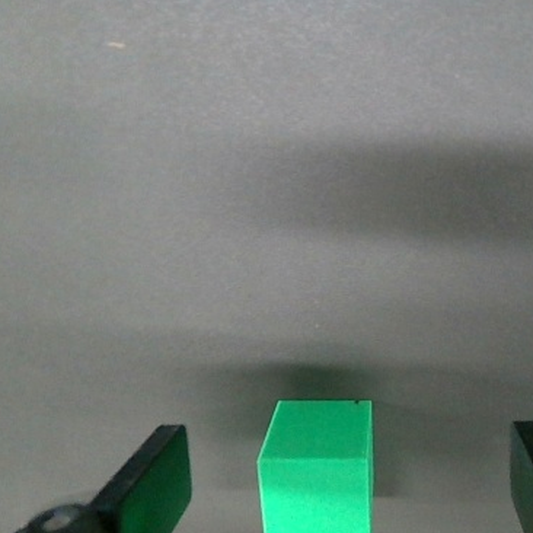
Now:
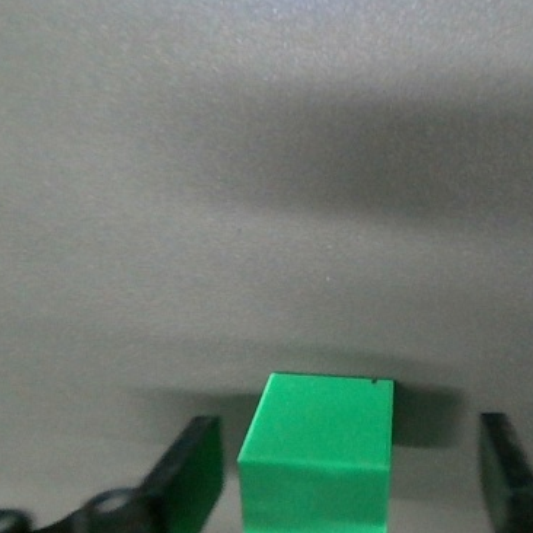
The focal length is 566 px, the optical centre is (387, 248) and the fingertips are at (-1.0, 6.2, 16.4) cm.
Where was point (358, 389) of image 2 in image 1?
[346, 408]
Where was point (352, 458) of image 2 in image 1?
[341, 456]
